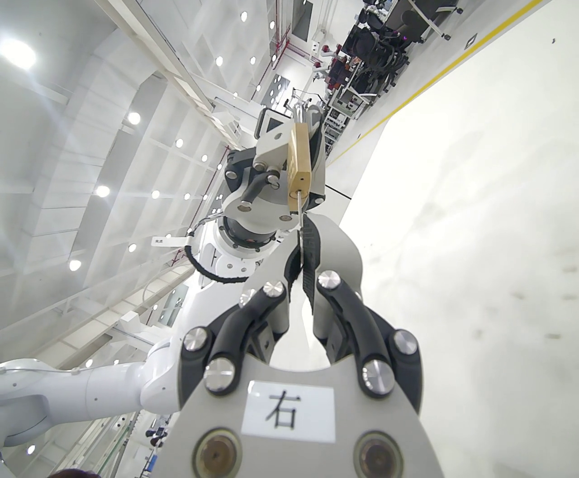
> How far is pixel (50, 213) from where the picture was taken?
About 269 centimeters.
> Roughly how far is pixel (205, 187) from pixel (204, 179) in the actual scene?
About 24 centimeters.
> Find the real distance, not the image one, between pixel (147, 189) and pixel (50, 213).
About 169 centimeters.
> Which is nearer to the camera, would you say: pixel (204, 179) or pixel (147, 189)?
Pixel (147, 189).
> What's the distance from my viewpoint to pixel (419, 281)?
About 24 centimeters.
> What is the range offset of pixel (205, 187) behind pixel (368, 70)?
About 273 centimeters.
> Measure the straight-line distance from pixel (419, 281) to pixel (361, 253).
About 17 centimeters.
